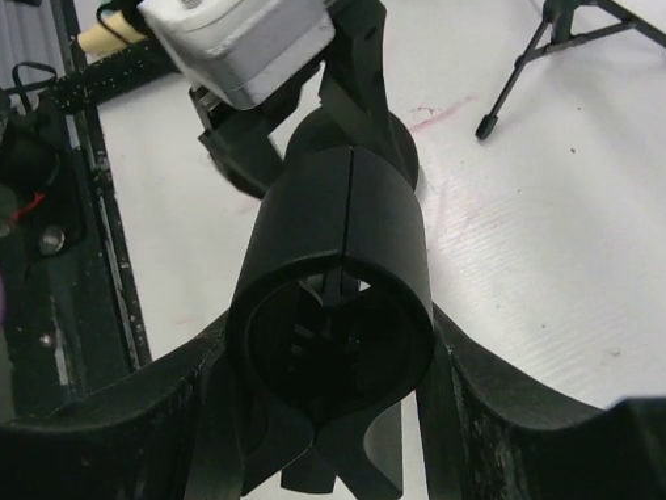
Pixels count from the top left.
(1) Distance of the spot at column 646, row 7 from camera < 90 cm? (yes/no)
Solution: yes
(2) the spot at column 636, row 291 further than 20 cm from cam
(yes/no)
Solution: yes
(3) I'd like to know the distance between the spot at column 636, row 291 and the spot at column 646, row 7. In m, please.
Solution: ~0.247 m
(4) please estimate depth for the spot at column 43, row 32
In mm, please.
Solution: ~637 mm
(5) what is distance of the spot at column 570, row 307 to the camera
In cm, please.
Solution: ~37.8 cm
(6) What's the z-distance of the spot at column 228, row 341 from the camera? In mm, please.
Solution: ~111 mm
